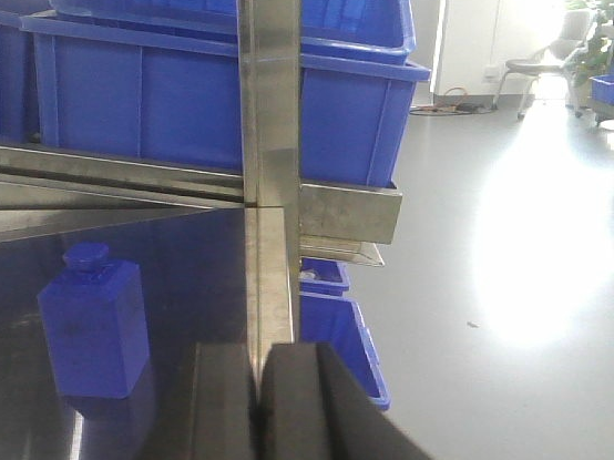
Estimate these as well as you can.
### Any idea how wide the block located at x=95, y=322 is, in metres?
0.058 m

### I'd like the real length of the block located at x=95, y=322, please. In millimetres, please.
92 mm

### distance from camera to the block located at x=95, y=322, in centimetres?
30.3 cm

